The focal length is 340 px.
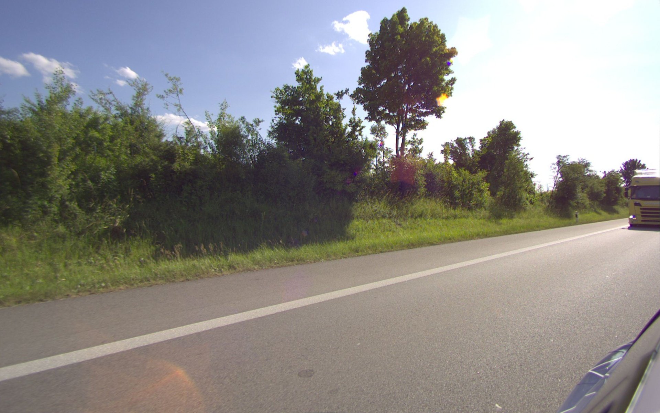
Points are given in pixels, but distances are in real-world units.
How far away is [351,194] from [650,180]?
2179cm

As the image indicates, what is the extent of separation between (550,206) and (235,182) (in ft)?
119

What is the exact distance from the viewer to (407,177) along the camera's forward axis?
61.2 ft

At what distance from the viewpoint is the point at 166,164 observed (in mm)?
10665

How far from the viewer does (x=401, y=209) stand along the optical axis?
1791 cm

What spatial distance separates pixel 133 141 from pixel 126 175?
4.48ft

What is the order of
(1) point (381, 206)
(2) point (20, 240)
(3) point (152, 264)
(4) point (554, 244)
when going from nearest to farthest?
1. (3) point (152, 264)
2. (2) point (20, 240)
3. (4) point (554, 244)
4. (1) point (381, 206)

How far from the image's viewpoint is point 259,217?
12.0 m

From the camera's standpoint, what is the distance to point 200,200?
1154 cm

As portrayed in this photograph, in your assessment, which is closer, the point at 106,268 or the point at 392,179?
the point at 106,268

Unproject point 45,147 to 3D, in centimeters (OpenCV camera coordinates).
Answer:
(-729, -137, 887)

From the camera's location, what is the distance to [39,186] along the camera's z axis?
8646 mm

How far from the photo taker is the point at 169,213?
10.4 m

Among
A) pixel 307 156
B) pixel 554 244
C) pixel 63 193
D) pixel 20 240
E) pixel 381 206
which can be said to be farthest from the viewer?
pixel 381 206

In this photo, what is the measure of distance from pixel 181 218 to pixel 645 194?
99.4 ft

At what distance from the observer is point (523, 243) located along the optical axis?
12.7 meters

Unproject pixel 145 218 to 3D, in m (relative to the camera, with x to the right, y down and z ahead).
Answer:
(-5.11, 0.42, 9.69)

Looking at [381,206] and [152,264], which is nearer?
[152,264]

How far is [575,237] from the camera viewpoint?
49.4 feet

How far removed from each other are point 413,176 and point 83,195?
15132 millimetres

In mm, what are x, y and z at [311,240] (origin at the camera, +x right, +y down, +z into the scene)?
(-476, 1266, 11733)

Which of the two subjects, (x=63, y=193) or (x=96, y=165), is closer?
(x=63, y=193)

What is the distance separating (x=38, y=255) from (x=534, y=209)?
35111mm
